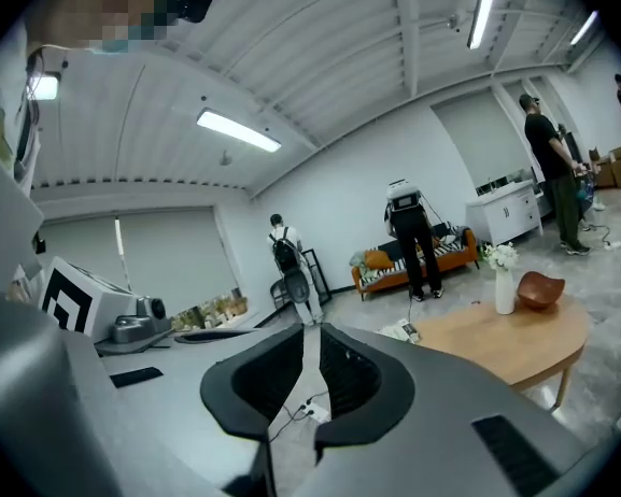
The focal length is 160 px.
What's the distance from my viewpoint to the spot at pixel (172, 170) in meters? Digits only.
1.78
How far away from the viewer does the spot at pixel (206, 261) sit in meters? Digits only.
2.50
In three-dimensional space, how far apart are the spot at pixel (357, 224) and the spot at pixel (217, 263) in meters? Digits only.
2.57
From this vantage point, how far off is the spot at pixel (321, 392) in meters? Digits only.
0.97
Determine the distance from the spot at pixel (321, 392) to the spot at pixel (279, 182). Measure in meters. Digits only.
3.45
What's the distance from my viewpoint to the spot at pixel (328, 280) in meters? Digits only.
3.13
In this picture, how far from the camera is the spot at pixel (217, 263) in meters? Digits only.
2.68
